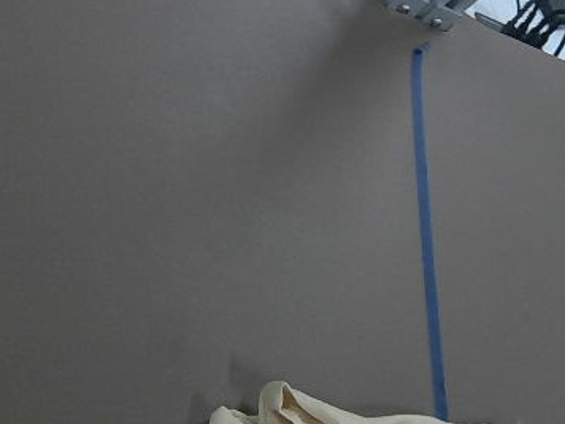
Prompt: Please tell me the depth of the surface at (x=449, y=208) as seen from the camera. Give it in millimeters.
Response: 527 mm

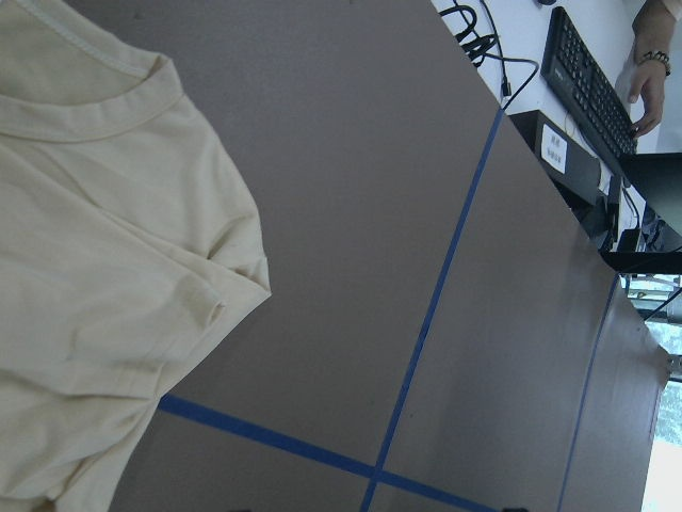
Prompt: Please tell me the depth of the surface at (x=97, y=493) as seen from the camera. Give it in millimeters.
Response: 249 mm

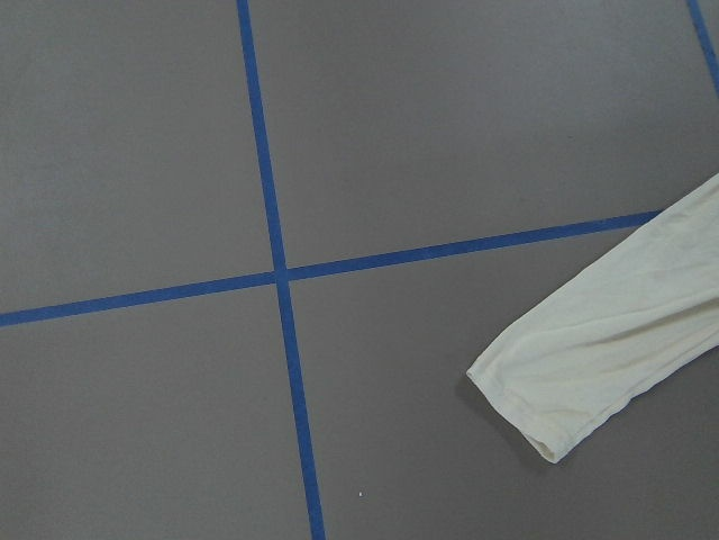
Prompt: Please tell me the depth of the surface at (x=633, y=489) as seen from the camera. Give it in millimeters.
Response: 371 mm

